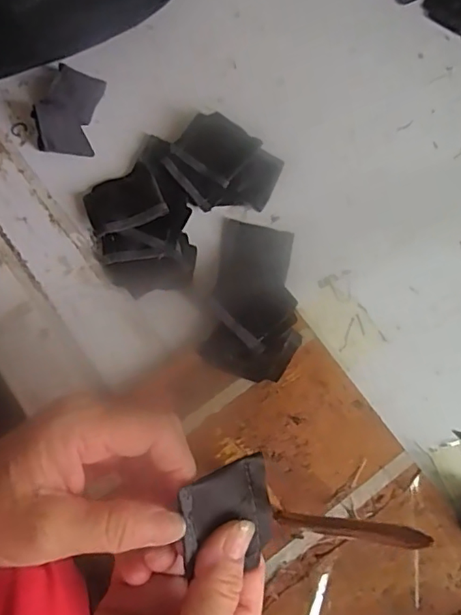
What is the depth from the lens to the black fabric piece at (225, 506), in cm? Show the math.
Opposite edges: (246, 455), (246, 570)
Physical size across the view ≈ 5.1 cm
Size in the image = 570 - 455 = 115 px
Focal length ≈ 540 px
Depth = focal length · physical size / size in the image = 540 · 5.1 / 115 = 23.9 cm
